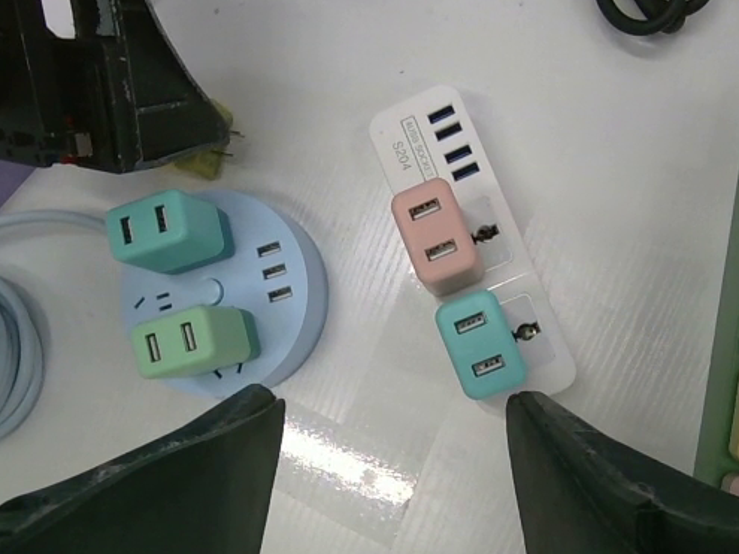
Taking the round blue power strip near (309,296) as reference, does the white power strip near (474,169) lie to the right or left of it in the picture?
1: right 2: left
1
Would moving the gripper ahead by 70 millimetres carry its fingertips past the white power strip near (474,169)?
1: Yes 2: No
2
Looking from the white power strip near (474,169) in the image, is the round blue power strip near (309,296) up or down?
1: up 2: down
2
